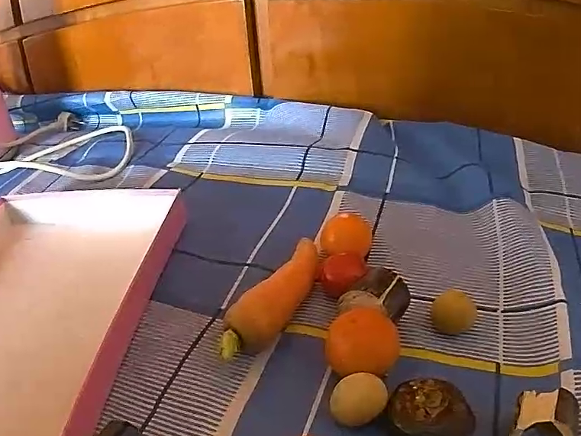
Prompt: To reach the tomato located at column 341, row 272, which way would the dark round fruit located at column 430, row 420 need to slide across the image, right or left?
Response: Left

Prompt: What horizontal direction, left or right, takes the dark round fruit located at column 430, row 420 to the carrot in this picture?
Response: Left

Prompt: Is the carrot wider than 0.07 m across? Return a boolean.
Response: False

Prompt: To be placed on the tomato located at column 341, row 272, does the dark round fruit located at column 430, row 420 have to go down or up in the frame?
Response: Up

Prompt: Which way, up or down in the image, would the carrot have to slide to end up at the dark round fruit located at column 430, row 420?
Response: Down

